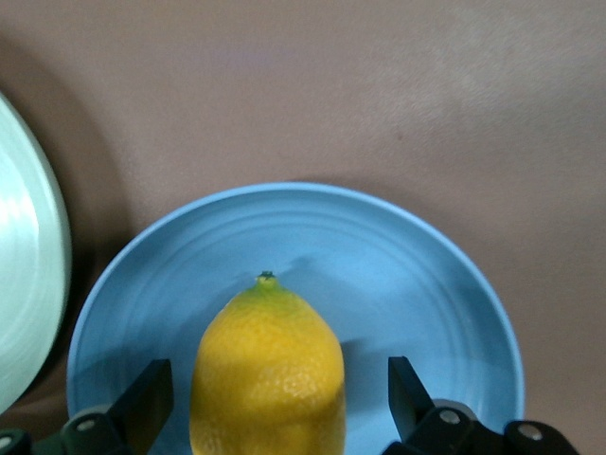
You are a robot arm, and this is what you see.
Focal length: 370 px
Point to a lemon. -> x=268, y=374
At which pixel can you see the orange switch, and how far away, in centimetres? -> Not in this picture
